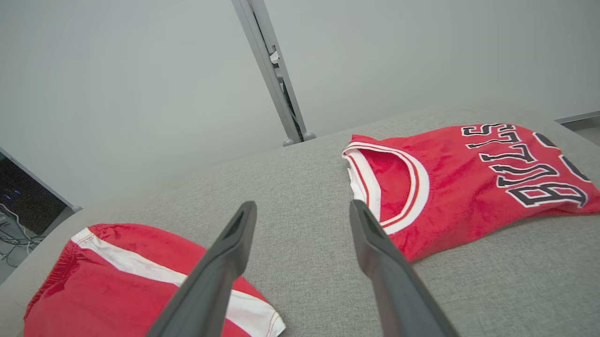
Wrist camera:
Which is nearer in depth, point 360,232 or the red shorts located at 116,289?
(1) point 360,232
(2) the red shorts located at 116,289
(1) point 360,232

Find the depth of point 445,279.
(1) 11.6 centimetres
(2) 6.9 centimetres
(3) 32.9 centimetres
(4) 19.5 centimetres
(4) 19.5 centimetres

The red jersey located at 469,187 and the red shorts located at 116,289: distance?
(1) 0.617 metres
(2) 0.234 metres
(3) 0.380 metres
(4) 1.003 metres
(3) 0.380 metres

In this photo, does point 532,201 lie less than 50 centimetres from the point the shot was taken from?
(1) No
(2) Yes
(2) Yes

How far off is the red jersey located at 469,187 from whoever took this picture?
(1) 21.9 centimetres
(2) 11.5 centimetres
(1) 21.9 centimetres

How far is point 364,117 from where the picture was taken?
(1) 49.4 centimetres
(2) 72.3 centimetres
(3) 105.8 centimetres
(2) 72.3 centimetres

